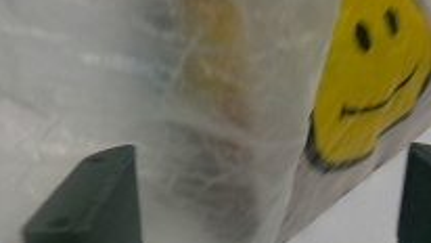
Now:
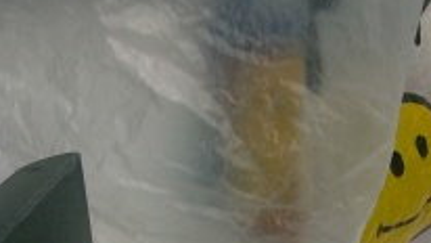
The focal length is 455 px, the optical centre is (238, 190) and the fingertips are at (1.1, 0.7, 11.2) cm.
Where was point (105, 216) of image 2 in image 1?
[8, 91]
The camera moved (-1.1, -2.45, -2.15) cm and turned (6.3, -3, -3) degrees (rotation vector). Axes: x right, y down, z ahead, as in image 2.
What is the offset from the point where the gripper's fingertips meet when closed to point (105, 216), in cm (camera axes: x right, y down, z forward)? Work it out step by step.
In image 1: (8, 91)
Lens distortion: small
Corrected for the turn = (8, 91) rotated by (-6.3, 3, 3) degrees = (45, 133)
Disparity in y = 133 - 216 = -83 px
Pixels from centre = 133 - 190 = -57 px
Depth = (focal length * move down - pixels from centre * move ahead) / disparity = (455 * (-2.45) - (-57) * (-2.15)) / (-83) = (-1114.75 - 122.55) / (-83) = -1237.3 / (-83) = 14.9 cm
Right of the camera = (x - centre x) * depth / focal length = (105 - 238) * 14.9 / 455 = -4.4 cm
Down from the camera = (y - centre y) * depth / focal length = (216 - 190) * 14.9 / 455 = 0.9 cm
Offset = (right, down, depth) - fingertips = (-4.4, 0.9, 14.9) - (1.1, 0.7, 11.2) = (-5.5, 0.2, 3.7) cm
Between the fingers? no
